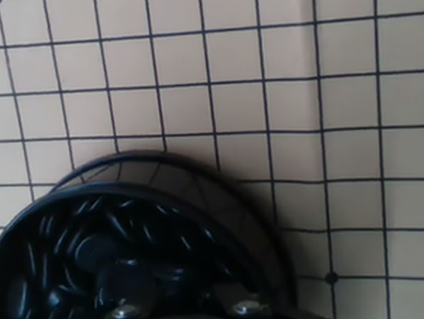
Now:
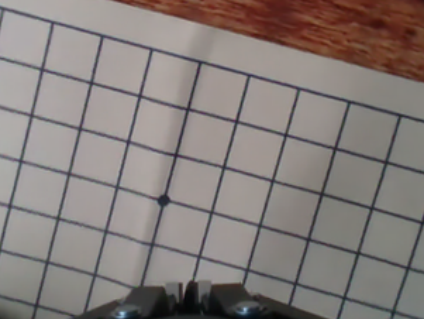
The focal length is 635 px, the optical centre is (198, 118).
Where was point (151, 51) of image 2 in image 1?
out of view
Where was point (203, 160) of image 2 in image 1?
out of view
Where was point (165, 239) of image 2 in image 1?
[328, 11]
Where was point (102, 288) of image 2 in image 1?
[276, 91]
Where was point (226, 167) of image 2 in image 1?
out of view
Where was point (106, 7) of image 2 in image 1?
out of view
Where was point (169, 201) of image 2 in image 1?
out of view
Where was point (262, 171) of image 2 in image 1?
out of view
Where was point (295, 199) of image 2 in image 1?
out of view
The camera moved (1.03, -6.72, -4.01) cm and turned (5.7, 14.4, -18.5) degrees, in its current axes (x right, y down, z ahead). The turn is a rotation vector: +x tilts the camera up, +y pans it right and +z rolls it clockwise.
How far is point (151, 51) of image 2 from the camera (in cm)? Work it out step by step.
Same point in image 1: out of view, so can't triangulate
Estimated depth ≈ 29.3 cm
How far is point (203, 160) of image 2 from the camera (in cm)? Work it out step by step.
Same point in image 1: out of view, so can't triangulate
Estimated depth ≈ 29.8 cm
